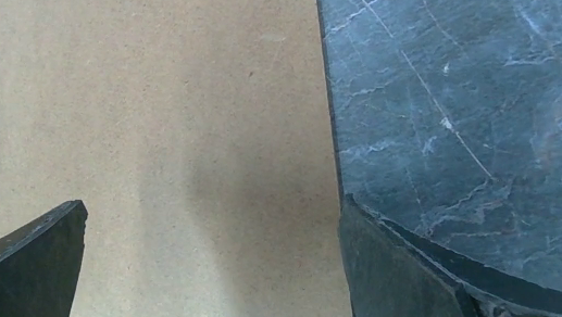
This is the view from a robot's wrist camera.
Estimate the distance from the camera to the spot at [133, 14].
a) 195 mm
b) 125 mm

a)

Would you say the spot at [291, 117] is behind the spot at [103, 187], depth-wise, from the camera's view?
a) No
b) Yes

a)

Along the viewing direction, how far away is the spot at [69, 222]?
a) 85 mm
b) 122 mm
c) 60 mm
d) 175 mm

b)

Given the spot at [157, 73] and the spot at [319, 54], return the one closer to the camera.
a) the spot at [319, 54]
b) the spot at [157, 73]

a)

Find the depth of the spot at [22, 184].
a) 138 mm
b) 220 mm

b)

Please give distance of the spot at [157, 73] from the spot at [103, 187].
a) 37 mm
b) 24 mm
c) 84 mm
d) 56 mm

d)

